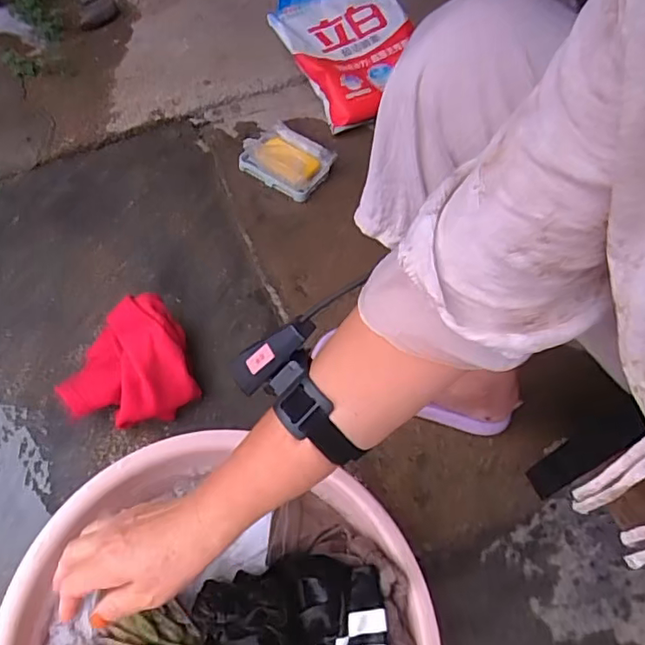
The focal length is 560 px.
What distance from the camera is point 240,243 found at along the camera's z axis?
0.837 m

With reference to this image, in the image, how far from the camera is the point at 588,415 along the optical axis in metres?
0.709

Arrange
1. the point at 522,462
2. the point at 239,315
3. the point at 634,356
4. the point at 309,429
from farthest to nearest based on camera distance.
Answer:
the point at 239,315
the point at 522,462
the point at 309,429
the point at 634,356

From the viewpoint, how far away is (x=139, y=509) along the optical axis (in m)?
0.426

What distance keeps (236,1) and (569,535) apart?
3.955ft

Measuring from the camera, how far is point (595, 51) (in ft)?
0.775

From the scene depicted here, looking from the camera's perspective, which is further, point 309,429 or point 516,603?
point 516,603

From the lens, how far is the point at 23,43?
1.034 meters

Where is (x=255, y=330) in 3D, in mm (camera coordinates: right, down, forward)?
(-93, 10, 761)

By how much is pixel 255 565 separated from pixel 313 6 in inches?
39.69

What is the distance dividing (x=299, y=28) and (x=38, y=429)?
0.862 metres

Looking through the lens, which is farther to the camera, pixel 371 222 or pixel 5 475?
pixel 5 475

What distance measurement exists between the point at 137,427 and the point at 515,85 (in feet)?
1.728

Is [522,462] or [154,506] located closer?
[154,506]

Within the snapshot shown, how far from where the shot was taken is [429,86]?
1.231ft

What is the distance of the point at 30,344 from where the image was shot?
0.711 m

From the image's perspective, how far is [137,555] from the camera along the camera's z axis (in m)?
0.397

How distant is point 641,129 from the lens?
0.216m

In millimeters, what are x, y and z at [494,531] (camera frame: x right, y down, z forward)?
(189, 233, 663)

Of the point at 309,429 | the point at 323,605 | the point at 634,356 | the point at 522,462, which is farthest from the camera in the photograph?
the point at 522,462

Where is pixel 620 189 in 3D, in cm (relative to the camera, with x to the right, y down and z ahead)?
(12.3, -5.6, 24.4)

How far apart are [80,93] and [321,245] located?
533 mm

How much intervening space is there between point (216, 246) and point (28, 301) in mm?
276
